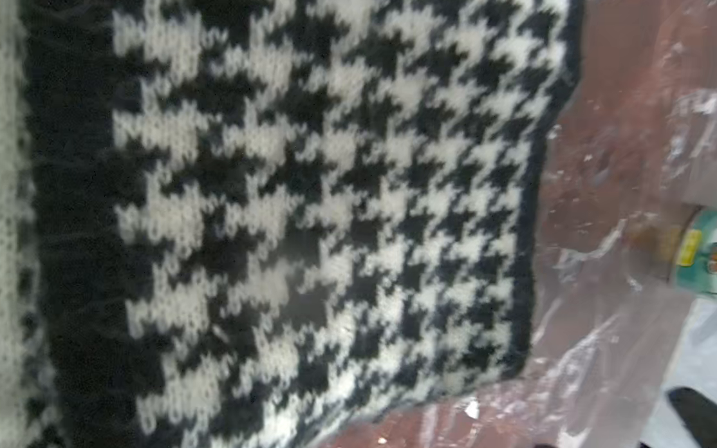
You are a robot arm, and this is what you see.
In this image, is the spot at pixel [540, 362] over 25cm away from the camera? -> Yes
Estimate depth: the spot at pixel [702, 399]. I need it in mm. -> ~156mm
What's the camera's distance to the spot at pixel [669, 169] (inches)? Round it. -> ~15in
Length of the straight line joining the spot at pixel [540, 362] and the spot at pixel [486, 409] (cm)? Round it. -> ~6cm
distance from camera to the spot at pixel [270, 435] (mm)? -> ~122mm
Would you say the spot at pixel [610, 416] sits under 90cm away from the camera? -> Yes
